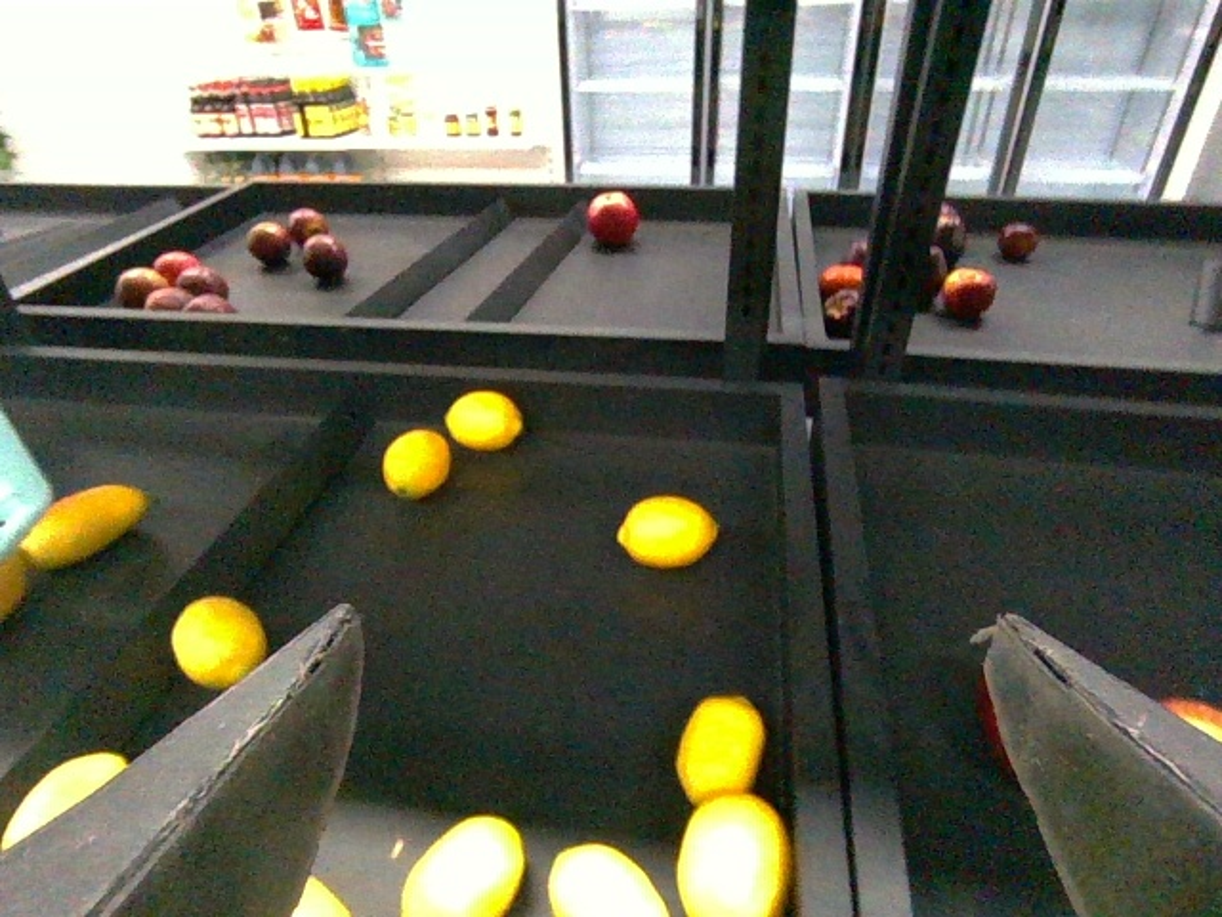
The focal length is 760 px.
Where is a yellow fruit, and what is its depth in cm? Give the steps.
Position in the image: (443, 889)
Edges: (415, 866), (524, 866)
Span in pixels = 524 - 415 = 109 px
Physical span ~ 6.6 cm
Depth = focal length * physical span / span in pixels = 760 * 6.6 / 109 = 46.0 cm
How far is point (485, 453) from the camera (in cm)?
90.1
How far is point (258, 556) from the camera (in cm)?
75.2
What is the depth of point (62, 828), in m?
0.063
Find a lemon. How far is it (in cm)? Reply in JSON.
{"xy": [218, 639], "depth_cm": 60.5}
